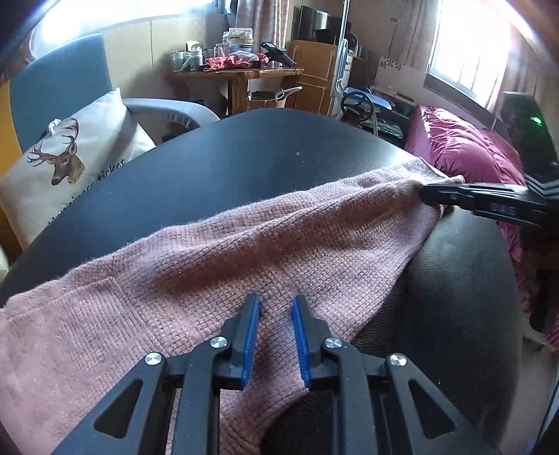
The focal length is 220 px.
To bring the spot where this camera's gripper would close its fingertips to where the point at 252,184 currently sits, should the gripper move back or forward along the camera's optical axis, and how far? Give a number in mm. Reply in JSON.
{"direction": "forward", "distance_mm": 65}

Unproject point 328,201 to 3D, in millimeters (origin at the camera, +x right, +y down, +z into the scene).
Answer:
(41, -32, 156)

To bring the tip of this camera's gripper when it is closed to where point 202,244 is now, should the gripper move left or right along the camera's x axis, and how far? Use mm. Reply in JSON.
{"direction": "left", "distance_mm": 45}

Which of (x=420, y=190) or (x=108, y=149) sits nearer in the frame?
(x=420, y=190)

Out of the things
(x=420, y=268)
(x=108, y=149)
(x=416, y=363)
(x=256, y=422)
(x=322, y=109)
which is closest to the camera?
(x=256, y=422)

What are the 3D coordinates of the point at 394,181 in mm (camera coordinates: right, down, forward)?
(117, -60, 181)

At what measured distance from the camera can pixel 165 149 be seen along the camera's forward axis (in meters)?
0.234

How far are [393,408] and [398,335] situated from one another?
0.088 metres

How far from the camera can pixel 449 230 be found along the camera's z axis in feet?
0.611

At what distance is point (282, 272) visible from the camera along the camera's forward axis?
13.0 centimetres

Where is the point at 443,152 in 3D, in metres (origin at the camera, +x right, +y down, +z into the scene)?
(0.565, -0.303, 0.500)

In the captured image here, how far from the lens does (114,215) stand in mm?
159

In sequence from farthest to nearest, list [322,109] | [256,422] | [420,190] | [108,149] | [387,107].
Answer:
1. [322,109]
2. [387,107]
3. [108,149]
4. [420,190]
5. [256,422]

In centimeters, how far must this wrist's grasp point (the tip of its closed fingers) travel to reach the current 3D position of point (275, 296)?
1.0

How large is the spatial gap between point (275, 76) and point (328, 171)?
0.815 metres

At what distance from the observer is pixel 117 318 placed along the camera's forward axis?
0.101m

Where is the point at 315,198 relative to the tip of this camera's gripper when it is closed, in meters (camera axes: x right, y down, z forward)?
(0.033, -0.071, 0.038)

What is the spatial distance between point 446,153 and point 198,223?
76.1 centimetres

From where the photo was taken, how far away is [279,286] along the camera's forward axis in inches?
4.94

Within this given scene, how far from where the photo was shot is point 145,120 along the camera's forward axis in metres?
0.815

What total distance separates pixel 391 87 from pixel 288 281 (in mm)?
2713

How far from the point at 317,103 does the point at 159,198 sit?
6.058 feet

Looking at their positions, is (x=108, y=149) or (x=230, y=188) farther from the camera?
(x=108, y=149)

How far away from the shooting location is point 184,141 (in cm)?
24.7

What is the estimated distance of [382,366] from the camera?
2.44 inches

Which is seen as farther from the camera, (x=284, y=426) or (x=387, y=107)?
(x=387, y=107)

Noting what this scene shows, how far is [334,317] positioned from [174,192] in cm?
17.1
